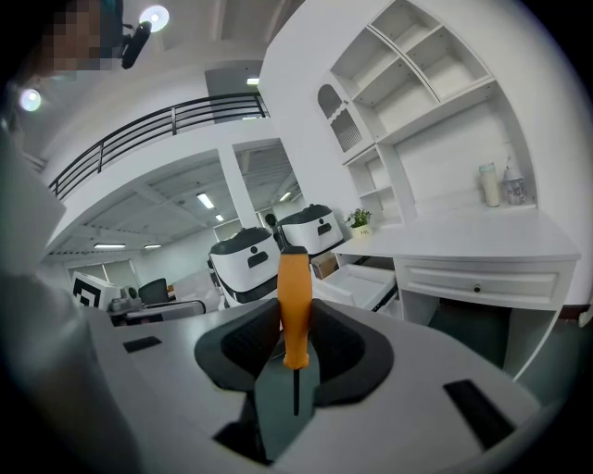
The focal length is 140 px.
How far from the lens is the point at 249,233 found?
1035 mm

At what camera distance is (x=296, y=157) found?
1.83 meters

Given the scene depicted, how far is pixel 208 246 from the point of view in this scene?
177.36 inches

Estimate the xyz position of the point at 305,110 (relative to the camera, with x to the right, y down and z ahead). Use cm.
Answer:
(8.3, -137.3, 126.6)

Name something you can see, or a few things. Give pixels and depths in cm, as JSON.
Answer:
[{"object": "orange-handled screwdriver", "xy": [294, 306], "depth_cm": 9.7}]

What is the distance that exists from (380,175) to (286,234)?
37.43 inches

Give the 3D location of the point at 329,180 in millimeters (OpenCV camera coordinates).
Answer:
(339, -578, 1433)

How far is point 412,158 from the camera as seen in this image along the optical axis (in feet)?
2.22

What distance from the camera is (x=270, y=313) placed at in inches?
3.59

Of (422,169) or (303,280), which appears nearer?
(303,280)

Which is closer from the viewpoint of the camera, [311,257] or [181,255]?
[311,257]

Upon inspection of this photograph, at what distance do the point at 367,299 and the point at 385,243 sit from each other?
0.28 metres

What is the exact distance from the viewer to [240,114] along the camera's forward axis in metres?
1.94

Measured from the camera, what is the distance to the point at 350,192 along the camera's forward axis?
1.24m

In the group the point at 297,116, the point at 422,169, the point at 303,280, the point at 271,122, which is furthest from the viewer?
the point at 271,122

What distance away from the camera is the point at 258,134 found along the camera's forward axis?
1.87 m

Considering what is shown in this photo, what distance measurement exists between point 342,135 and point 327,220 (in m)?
0.72

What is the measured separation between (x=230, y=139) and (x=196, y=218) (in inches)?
138.52
